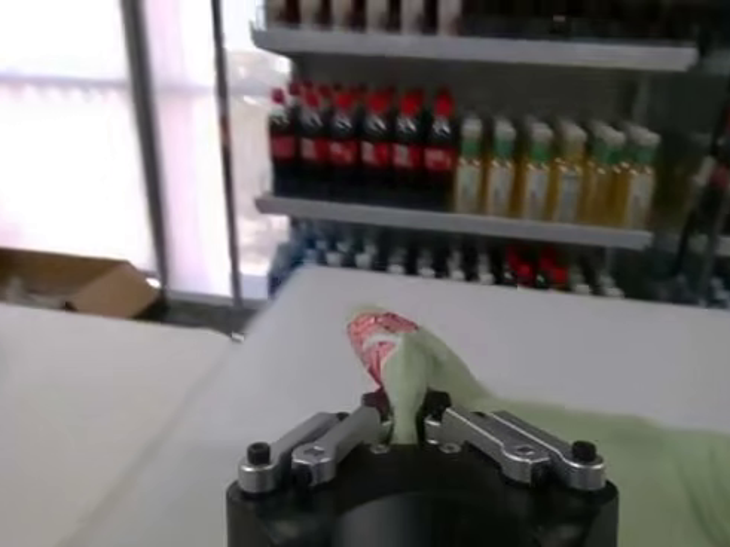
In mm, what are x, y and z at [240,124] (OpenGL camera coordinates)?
(-403, 483, -1594)

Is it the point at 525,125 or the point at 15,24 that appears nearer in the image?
the point at 525,125

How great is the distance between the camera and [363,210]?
1109mm

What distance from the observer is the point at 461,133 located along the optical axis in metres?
1.05

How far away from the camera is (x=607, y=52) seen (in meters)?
0.92

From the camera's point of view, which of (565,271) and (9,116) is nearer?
(565,271)

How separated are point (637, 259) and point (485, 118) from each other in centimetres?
47.9

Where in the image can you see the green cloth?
[672,479]

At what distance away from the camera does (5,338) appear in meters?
0.44

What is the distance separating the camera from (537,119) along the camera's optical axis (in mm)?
1119

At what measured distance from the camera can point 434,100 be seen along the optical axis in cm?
106.6

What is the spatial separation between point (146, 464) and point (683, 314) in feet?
1.82

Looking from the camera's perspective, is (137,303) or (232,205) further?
(137,303)

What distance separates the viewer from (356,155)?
1090mm

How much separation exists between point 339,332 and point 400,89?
100.4 cm

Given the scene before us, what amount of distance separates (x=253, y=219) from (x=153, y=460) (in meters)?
1.44

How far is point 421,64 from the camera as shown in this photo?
1.28 m

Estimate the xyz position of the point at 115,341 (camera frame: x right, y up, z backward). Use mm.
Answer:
(-227, -61, -448)
